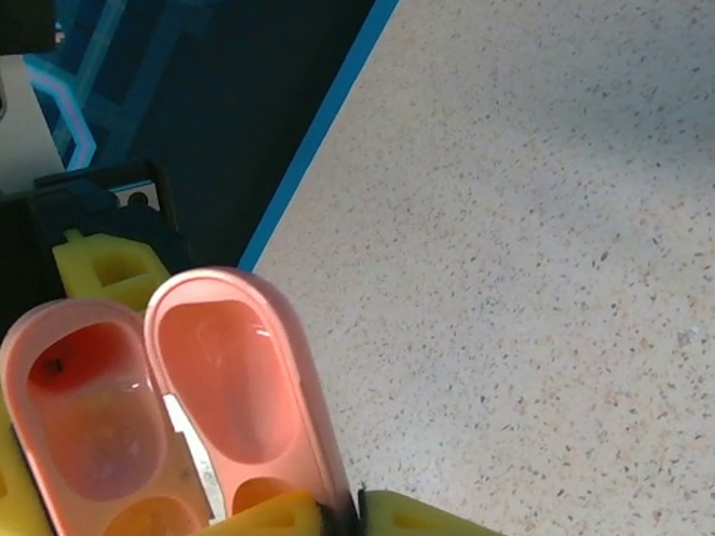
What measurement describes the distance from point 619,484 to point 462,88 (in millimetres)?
322

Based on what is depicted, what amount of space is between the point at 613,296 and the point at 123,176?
245 millimetres

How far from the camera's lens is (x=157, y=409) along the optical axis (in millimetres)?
97

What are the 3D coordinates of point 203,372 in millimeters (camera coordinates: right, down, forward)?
(-25, 17, 91)

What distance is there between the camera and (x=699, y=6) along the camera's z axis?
325 mm

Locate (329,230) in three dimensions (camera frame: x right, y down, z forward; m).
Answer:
(-0.028, -0.036, 0.563)

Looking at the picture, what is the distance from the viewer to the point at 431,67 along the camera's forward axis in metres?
0.519

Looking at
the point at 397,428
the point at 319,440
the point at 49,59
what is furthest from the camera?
the point at 49,59

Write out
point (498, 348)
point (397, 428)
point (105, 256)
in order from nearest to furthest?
point (105, 256) < point (498, 348) < point (397, 428)

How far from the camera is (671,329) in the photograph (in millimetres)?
271

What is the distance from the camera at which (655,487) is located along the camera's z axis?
0.820 feet

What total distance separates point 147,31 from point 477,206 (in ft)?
1.353

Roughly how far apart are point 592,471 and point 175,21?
1.888 feet

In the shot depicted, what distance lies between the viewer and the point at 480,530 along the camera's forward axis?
0.239 ft

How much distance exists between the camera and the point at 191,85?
25.26 inches

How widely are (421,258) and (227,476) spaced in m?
0.353

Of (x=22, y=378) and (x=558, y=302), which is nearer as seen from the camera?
(x=22, y=378)

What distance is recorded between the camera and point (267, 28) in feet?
2.136

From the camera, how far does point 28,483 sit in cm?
8.8

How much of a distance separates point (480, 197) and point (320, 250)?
198mm

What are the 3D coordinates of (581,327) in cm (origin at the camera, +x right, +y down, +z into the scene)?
(11.8, 3.2, 30.9)

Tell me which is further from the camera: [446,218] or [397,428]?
[446,218]
